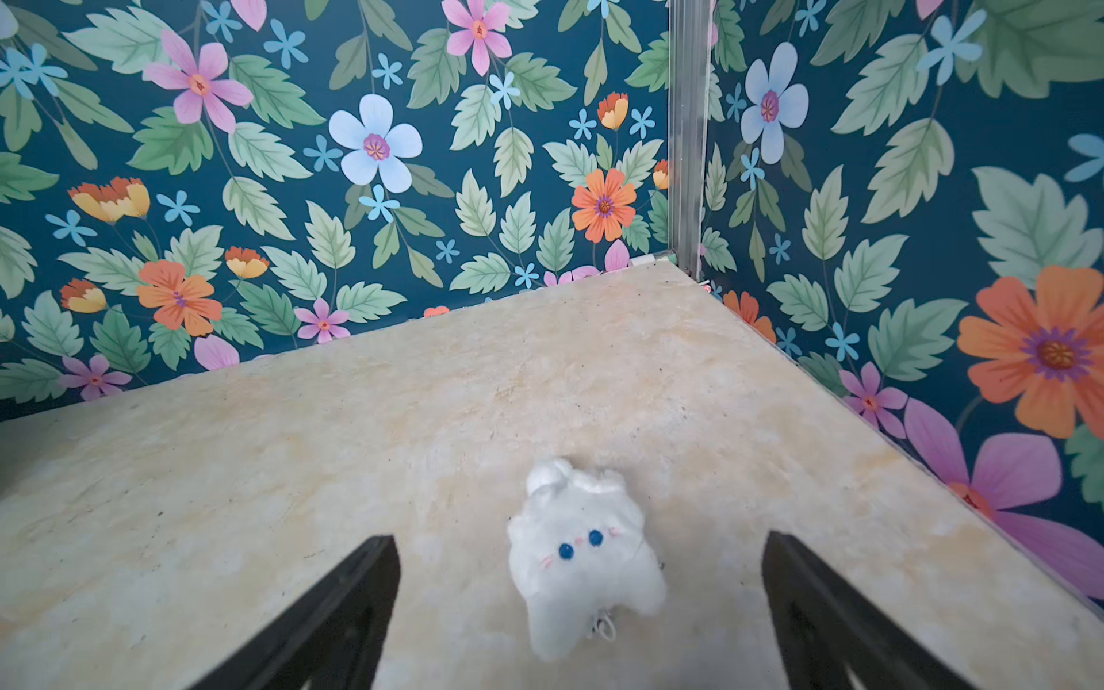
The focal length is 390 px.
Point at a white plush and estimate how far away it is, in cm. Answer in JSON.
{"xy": [577, 504], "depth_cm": 19.8}
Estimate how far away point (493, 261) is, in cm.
48.8
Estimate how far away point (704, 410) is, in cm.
29.4
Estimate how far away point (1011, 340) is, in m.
0.217
